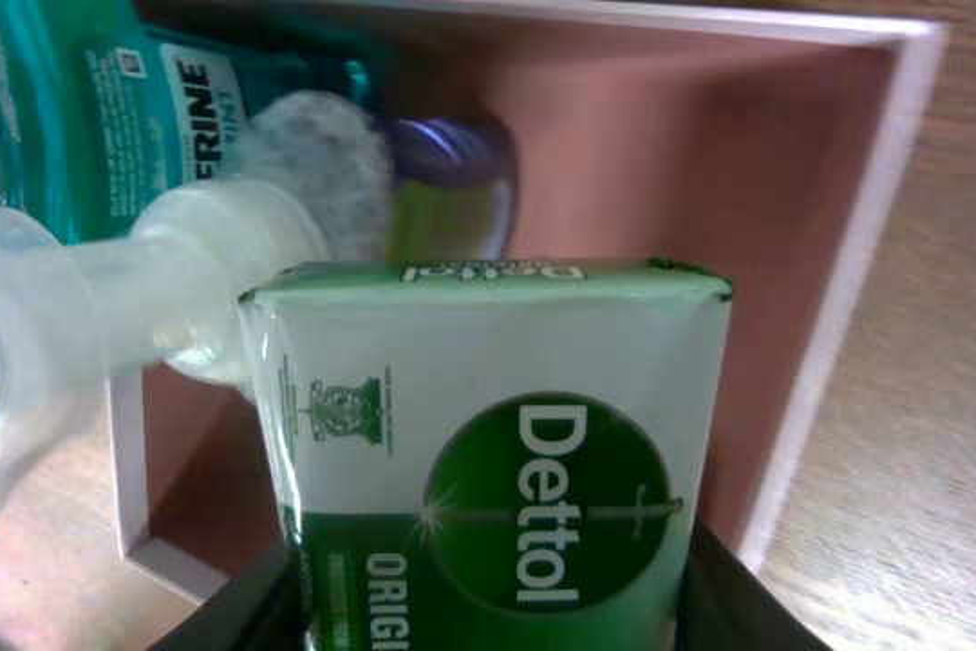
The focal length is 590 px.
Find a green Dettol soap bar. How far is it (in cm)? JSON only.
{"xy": [485, 391], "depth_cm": 6.4}
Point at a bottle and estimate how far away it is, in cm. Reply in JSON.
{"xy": [76, 109], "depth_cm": 11.9}
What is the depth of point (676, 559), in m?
0.07
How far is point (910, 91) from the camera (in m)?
0.17
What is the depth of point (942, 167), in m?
0.17
